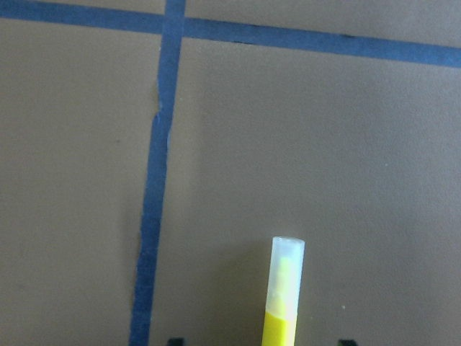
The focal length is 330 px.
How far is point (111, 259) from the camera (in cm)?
16.9
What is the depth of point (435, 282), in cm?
17.1
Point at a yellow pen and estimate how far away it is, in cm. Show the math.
Position in the image: (282, 289)
Opposite edges: (267, 290), (299, 294)
Apparent size = √((299 - 267)² + (294 - 290)²) = 32 px
Physical size ≈ 1.5 cm
Distance from the camera = focal length × physical size / apparent size = 330 × 1.5 / 32 = 15.5 cm
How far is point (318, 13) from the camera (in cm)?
17.0
